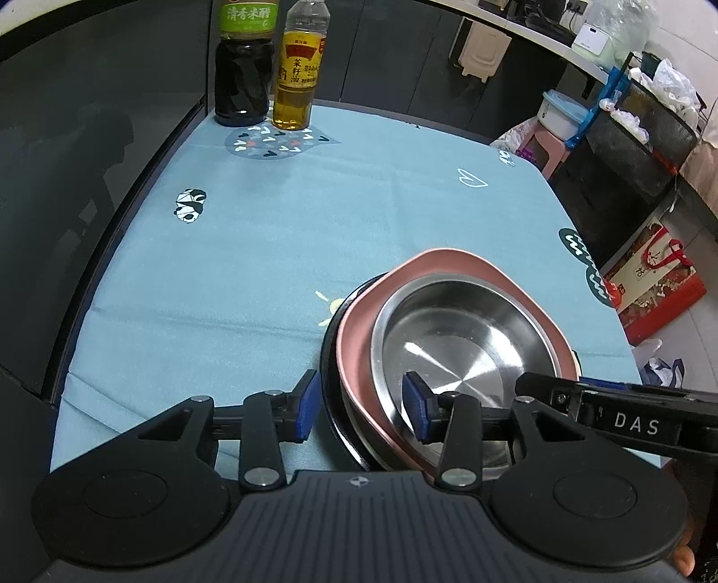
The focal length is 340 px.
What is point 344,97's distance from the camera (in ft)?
4.55

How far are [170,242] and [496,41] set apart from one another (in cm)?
146.9

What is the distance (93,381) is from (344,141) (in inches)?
15.66

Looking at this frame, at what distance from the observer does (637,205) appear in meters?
0.77

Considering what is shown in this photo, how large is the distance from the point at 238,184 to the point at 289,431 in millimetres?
298

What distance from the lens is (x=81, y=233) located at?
0.985 feet

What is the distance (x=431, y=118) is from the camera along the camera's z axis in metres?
1.48

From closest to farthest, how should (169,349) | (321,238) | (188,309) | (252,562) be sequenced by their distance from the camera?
(252,562) < (169,349) < (188,309) < (321,238)

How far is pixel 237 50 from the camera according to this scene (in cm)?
30.5

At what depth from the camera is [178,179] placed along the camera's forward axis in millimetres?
313

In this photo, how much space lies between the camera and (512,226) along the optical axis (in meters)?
0.39

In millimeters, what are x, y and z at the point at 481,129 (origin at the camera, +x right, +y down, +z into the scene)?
(641, -892, 1514)

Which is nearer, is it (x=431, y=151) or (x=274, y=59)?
(x=274, y=59)

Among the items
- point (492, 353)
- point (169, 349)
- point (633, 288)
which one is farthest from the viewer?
point (633, 288)

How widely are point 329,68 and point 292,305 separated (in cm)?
145.0

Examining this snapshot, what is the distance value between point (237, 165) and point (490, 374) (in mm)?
332

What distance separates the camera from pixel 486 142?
157.9 centimetres

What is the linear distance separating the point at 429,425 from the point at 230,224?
0.851 ft

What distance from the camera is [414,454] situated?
0.12 meters

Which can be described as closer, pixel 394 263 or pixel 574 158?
pixel 394 263

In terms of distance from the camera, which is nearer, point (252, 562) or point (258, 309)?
point (252, 562)

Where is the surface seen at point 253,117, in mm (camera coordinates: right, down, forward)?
(-141, -247, 391)

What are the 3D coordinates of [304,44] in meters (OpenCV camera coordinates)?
(-0.064, -0.302, 0.308)
